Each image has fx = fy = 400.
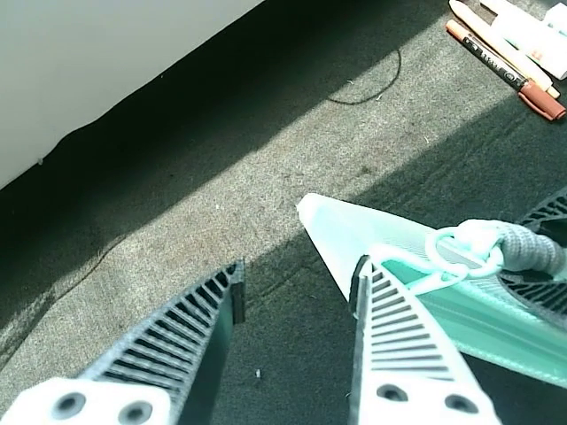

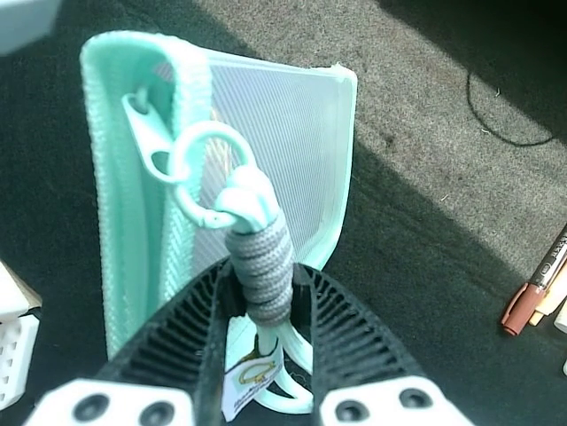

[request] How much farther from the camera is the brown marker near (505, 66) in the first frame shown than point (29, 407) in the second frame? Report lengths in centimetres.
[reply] 11.9 centimetres.
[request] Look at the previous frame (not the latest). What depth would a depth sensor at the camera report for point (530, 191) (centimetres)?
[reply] 35.8 centimetres.
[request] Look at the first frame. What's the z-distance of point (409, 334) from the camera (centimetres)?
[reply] 9.7 centimetres.
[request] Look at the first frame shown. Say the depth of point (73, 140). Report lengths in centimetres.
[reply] 55.2 centimetres.
